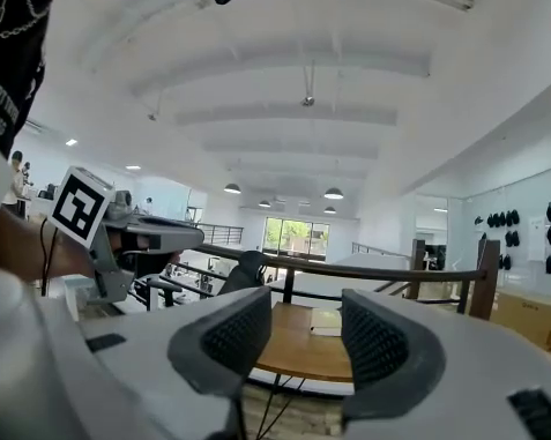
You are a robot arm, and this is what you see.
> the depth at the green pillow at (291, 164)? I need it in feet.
no green pillow in view
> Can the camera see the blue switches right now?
no
> Locate any table and estimate the distance from the camera (feet).
(307, 360), 1.9 feet
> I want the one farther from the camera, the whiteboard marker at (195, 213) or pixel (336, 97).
not in frame
